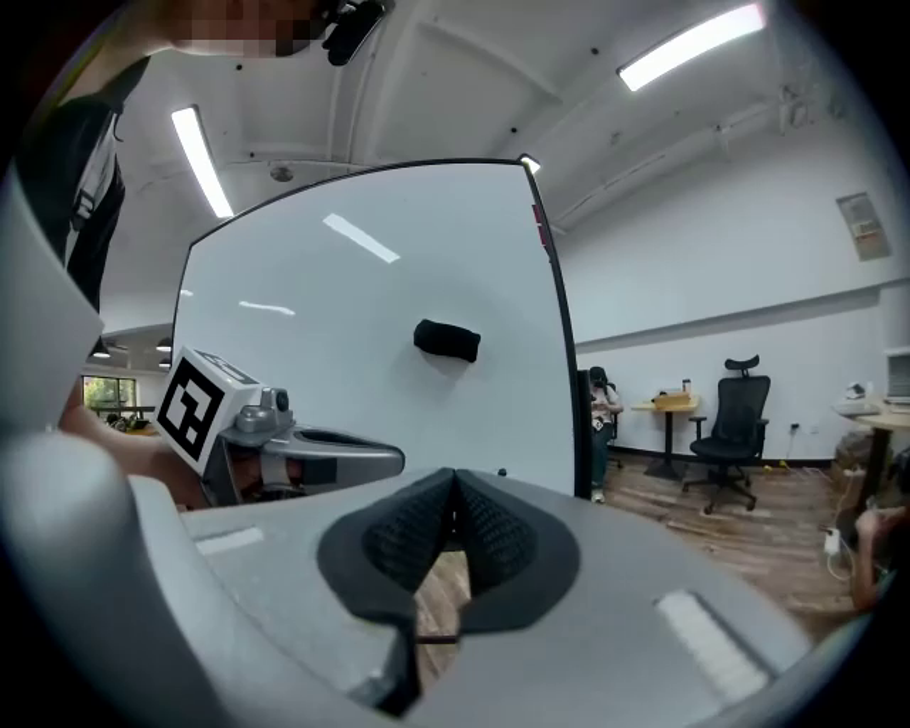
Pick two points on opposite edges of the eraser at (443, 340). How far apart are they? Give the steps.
True size ≈ 12.0 cm
Opposite edges: (413, 333), (478, 348)
Apparent size = sqrt((478 - 413)^2 + (348 - 333)^2) = 67 px
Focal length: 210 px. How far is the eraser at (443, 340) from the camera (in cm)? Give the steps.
Depth = focal length * true size / apparent size = 210 * 12.0 / 67 = 37.6 cm
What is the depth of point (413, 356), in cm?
40.8
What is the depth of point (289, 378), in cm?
39.4
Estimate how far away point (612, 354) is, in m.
2.27
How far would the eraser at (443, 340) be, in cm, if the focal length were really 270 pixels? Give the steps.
Depth = focal length * true size / apparent size = 270 * 12.0 / 67 = 48.4 cm
